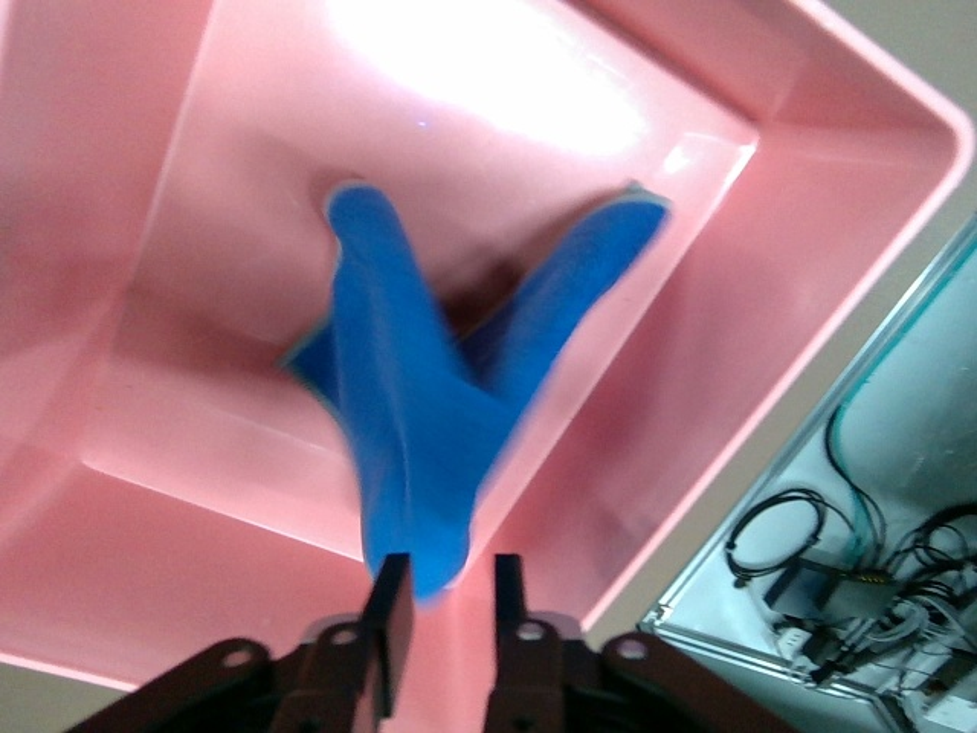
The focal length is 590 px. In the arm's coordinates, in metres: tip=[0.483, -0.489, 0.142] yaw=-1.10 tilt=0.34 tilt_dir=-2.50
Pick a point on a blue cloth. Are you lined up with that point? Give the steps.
Blue cloth: pixel (429, 405)
Spot straight below the gripper: (450, 457)
Gap right in the picture ≈ -0.006 m
Gap up in the picture ≈ 0.022 m
Picture right, in the arm's axes = (cos(yaw), sin(yaw)) = (cos(-1.10), sin(-1.10)) = (0.454, -0.891)
Picture up, in the arm's axes = (-sin(yaw), cos(yaw)) = (0.891, 0.454)
Move = gap right × picture right + gap up × picture up = -0.006 × (0.454, -0.891) + 0.022 × (0.891, 0.454) = (0.017, 0.015) m
Target = tip + move = (0.483, -0.489) + (0.017, 0.015) = (0.500, -0.474) m
Length of the move = √(0.017² + 0.015²) = 0.023 m
Lined up (within 0.02 m)? 0.023 ≥ 0.02, so no
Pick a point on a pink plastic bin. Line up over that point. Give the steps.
Pink plastic bin: pixel (180, 512)
Spot straight below the gripper: (450, 457)
Gap right in the picture ≈ -0.143 m
Gap up in the picture ≈ -0.074 m
Picture right, in the arm's axes = (cos(yaw), sin(yaw)) = (cos(-1.10), sin(-1.10)) = (0.454, -0.891)
Picture up, in the arm's axes = (-sin(yaw), cos(yaw)) = (0.891, 0.454)
Move = gap right × picture right + gap up × picture up = -0.143 × (0.454, -0.891) + (-0.074) × (0.891, 0.454) = (-0.131, 0.094) m
Target = tip + move = (0.483, -0.489) + (-0.131, 0.094) = (0.352, -0.395) m
Length of the move = √((-0.131)² + 0.094²) = 0.161 m
Lined up before moving (within 0.02 m)? 0.161 ≥ 0.02, so no
